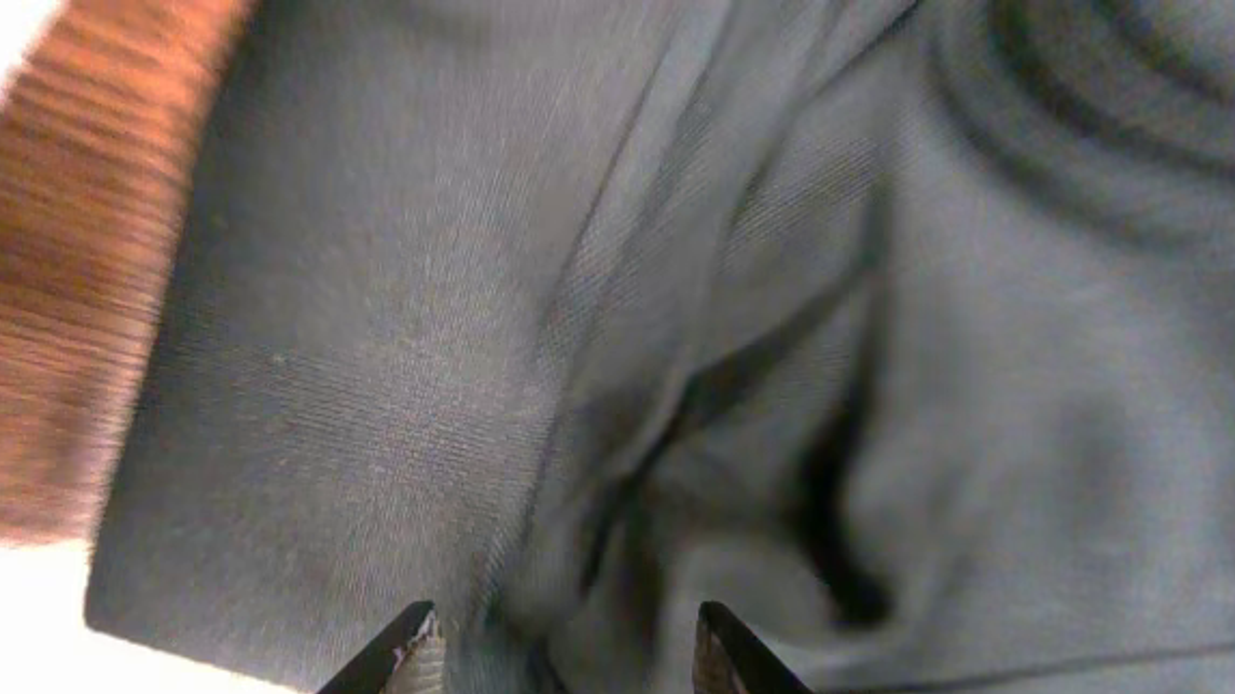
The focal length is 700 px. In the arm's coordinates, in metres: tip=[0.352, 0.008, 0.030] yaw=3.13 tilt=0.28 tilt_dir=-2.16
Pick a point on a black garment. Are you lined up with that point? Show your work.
Black garment: pixel (699, 300)
Going straight down, the gripper lands at: (535, 513)
Error right in the picture ≈ 0.033 m
Error up in the picture ≈ 0.040 m
Picture right, in the arm's axes = (cos(yaw), sin(yaw)) = (cos(3.13), sin(3.13)) = (-1.000, 0.012)
Picture up, in the arm's axes = (-sin(yaw), cos(yaw)) = (-0.012, -1.000)
Move = error right × picture right + error up × picture up = 0.033 × (-1.000, 0.012) + 0.040 × (-0.012, -1.000) = (-0.033, -0.040) m
Goal = tip + move = (0.352, 0.008) + (-0.033, -0.040) = (0.319, -0.032) m
Distance to move = √((-0.033)² + (-0.040)²) = 0.052 m
Lined up (within 0.02 m)? 0.052 ≥ 0.02, so no
